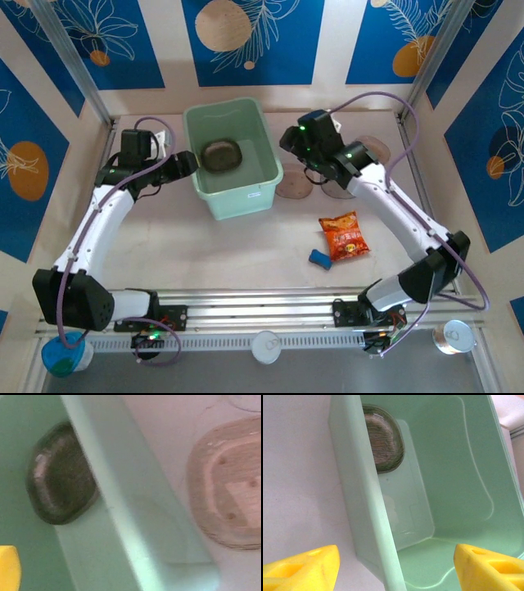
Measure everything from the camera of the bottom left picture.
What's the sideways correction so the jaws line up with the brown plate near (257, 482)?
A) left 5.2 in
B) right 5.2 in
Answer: B) right 5.2 in
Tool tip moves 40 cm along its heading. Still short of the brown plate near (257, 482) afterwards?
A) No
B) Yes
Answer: A) No
